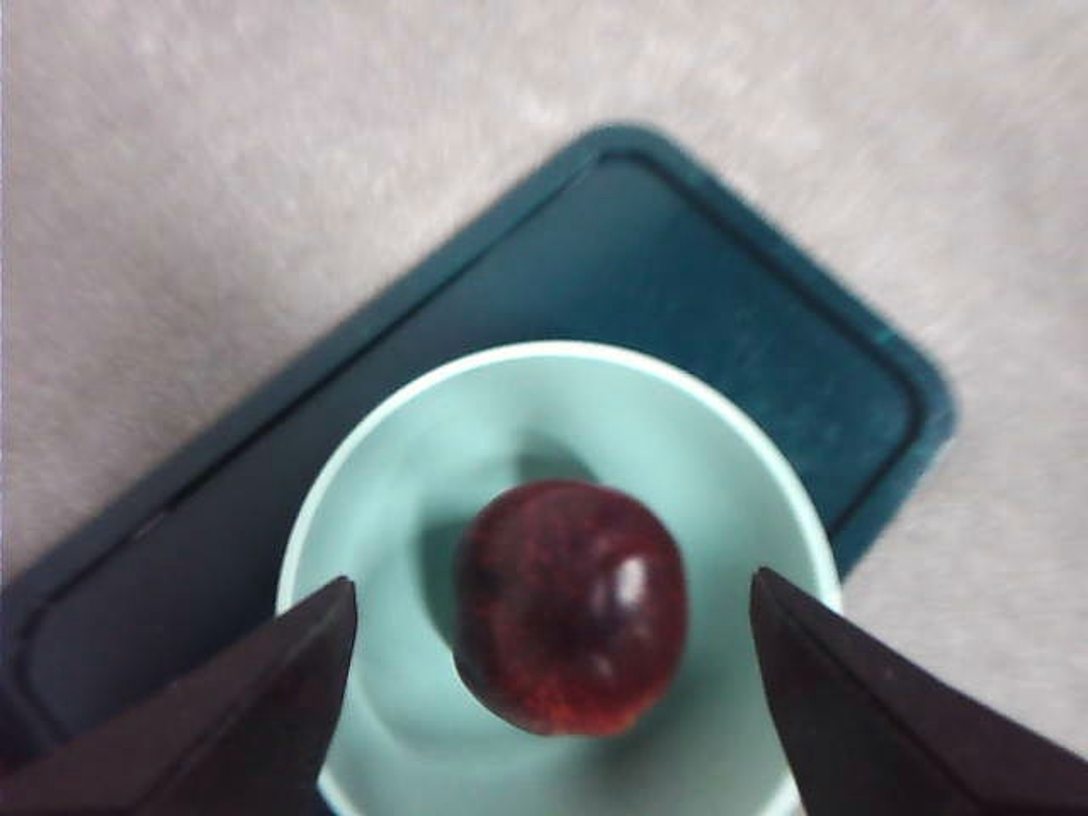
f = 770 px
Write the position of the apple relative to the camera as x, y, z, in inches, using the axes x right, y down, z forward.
(0.1, 1.5, 7.0)
